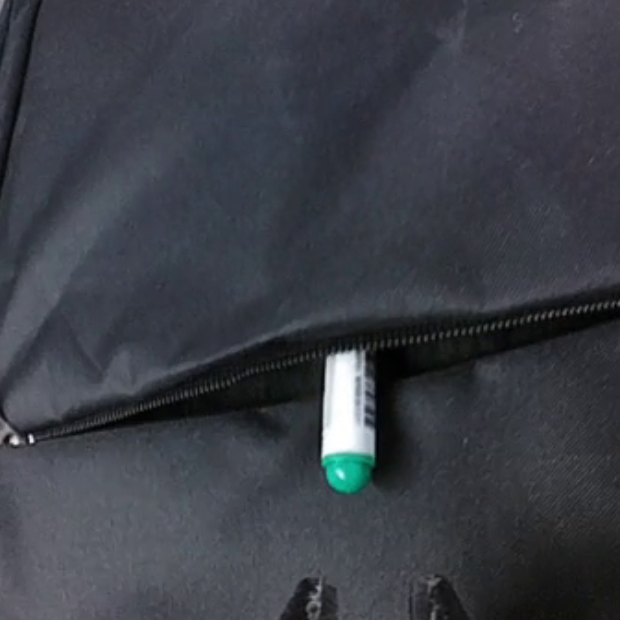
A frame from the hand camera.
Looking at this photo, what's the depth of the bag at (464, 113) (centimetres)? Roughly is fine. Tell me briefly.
The bag at (464, 113) sits 16 centimetres from the camera.
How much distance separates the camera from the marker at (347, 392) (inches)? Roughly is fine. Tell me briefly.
The distance from the camera to the marker at (347, 392) is 5 inches.
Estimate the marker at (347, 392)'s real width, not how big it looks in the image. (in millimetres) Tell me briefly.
The breadth of the marker at (347, 392) is about 11 millimetres.
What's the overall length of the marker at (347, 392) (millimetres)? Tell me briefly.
A ruler laid along the marker at (347, 392) would read about 32 millimetres.
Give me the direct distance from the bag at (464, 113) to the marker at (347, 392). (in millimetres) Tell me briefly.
Taking depth into account, the bag at (464, 113) and the marker at (347, 392) are 77 millimetres apart.
